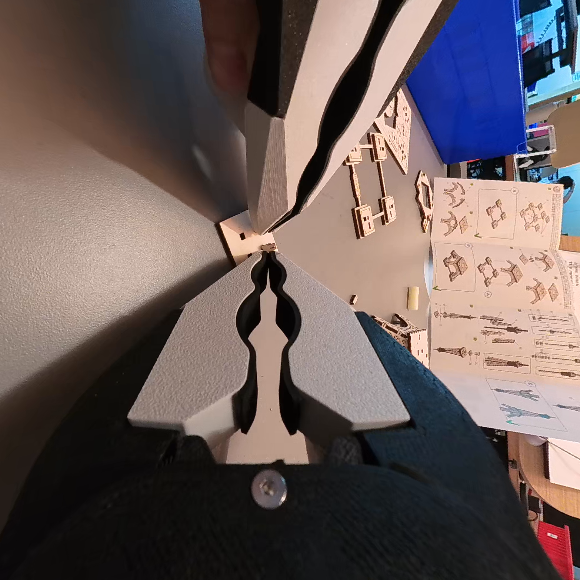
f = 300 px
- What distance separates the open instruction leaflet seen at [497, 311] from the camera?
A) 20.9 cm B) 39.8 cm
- B
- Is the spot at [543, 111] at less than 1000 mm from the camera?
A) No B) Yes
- A
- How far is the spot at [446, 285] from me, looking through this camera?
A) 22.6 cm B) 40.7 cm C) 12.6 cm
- B
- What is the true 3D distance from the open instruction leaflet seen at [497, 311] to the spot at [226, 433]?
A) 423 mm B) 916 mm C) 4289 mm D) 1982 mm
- A
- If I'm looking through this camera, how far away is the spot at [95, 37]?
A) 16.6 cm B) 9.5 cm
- B
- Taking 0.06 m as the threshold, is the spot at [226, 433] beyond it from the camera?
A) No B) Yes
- B
